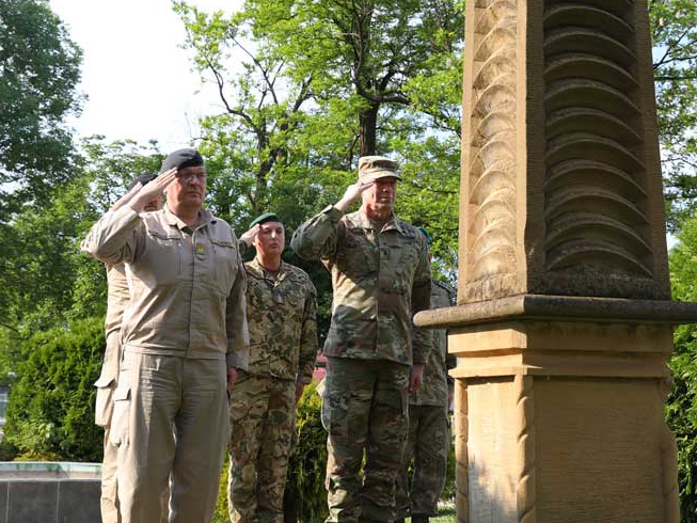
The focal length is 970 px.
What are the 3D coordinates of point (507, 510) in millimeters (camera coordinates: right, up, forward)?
(628, -984, 3808)

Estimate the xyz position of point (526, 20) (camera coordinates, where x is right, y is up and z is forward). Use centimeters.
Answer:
(75, 101, 407)

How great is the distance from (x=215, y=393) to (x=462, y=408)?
1889mm

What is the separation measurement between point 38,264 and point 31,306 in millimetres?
1681

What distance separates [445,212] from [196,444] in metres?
18.0

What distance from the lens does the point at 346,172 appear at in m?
26.9

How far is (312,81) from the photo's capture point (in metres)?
28.8

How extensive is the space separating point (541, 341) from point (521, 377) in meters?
0.17

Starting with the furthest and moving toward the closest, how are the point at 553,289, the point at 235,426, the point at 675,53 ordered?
the point at 675,53
the point at 235,426
the point at 553,289

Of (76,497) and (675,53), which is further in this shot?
(675,53)

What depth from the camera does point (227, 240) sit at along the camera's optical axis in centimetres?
599

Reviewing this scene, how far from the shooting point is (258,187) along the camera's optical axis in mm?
29067

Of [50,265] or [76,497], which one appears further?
[50,265]

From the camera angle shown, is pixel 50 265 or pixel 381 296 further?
pixel 50 265

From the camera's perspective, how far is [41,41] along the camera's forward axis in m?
38.8

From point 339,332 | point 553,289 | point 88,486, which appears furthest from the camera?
point 88,486

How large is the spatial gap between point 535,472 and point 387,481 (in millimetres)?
2352

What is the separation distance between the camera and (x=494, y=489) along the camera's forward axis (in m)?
3.93

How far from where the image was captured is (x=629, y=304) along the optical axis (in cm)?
385

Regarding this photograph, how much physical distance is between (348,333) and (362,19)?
877 inches

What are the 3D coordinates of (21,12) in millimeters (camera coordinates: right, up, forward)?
(-12592, 9622, 38368)

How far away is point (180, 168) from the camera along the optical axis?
19.0 feet

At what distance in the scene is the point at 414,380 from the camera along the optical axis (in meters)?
6.49
